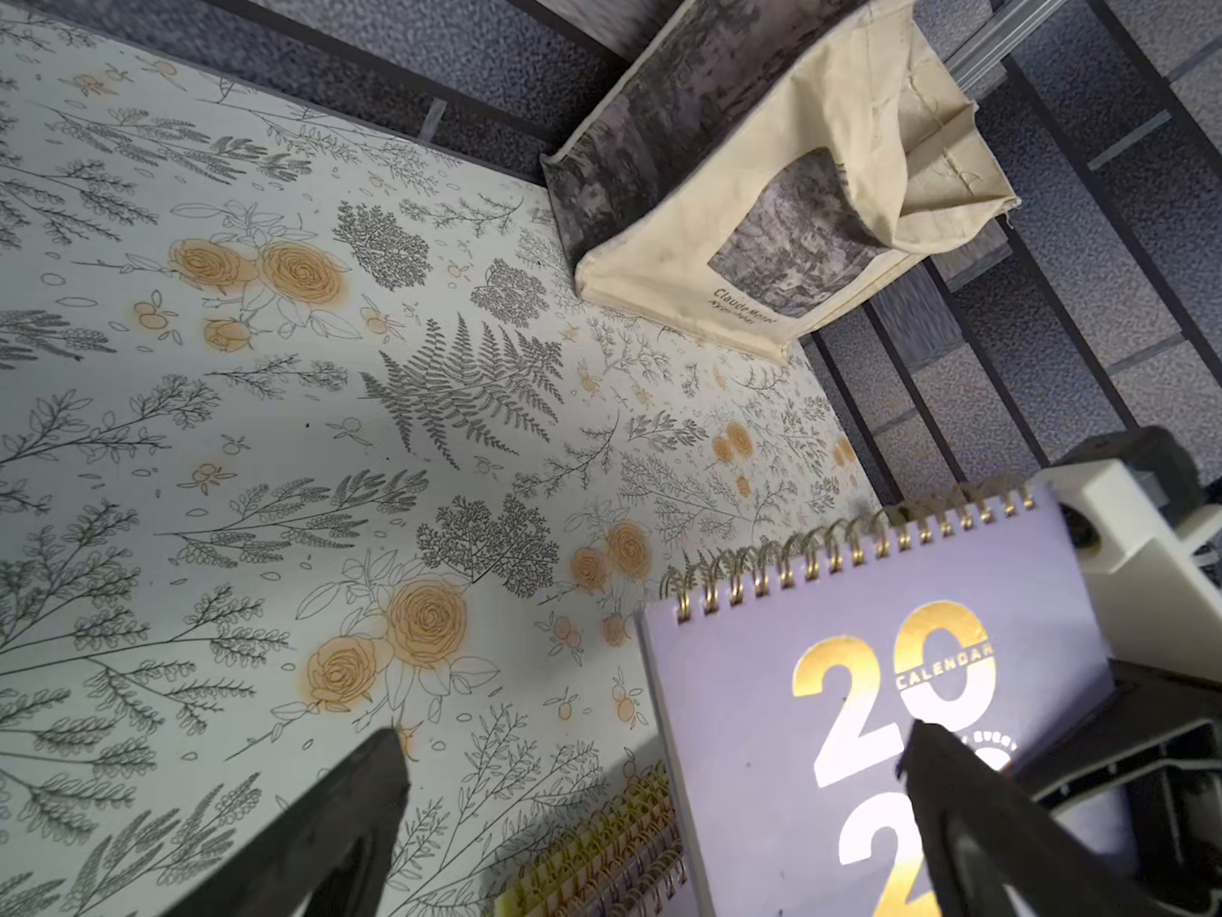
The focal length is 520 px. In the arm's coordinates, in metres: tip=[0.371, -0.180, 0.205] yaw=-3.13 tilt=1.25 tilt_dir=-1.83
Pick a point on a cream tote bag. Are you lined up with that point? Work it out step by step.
Cream tote bag: pixel (779, 160)
Going straight down, the gripper lands at: (357, 832)
Offset right in the picture ≈ 0.132 m
Offset up in the picture ≈ 0.427 m
Picture right, in the arm's axes = (cos(yaw), sin(yaw)) = (cos(-3.13), sin(-3.13)) = (-1.000, -0.012)
Picture up, in the arm's axes = (-sin(yaw), cos(yaw)) = (0.012, -1.000)
Move = offset right × picture right + offset up × picture up = 0.132 × (-1.000, -0.012) + 0.427 × (0.012, -1.000) = (-0.127, -0.429) m
New position = tip + move = (0.371, -0.180) + (-0.127, -0.429) = (0.244, -0.609) m
Distance to move = √((-0.127)² + (-0.429)²) = 0.447 m
Lined up (within 0.02 m)? 0.447 ≥ 0.02, so no
